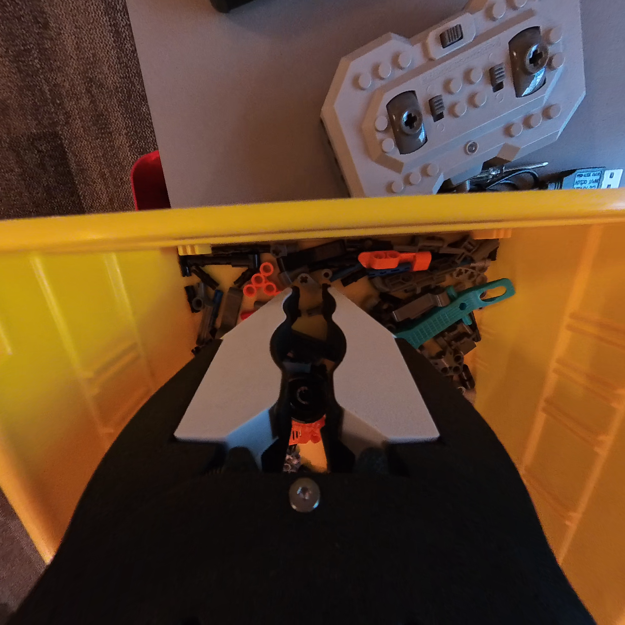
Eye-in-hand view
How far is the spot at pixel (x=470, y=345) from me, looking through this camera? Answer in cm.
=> It's 17.6 centimetres away.
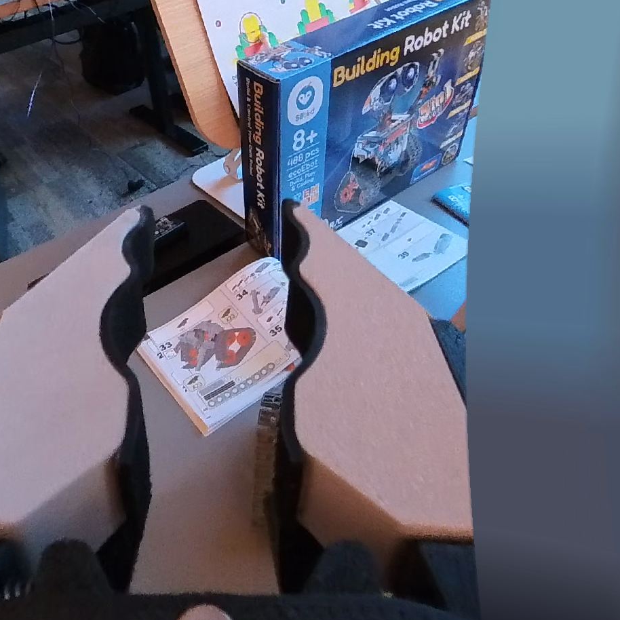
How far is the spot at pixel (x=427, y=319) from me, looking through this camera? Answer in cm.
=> It's 9.9 centimetres away.
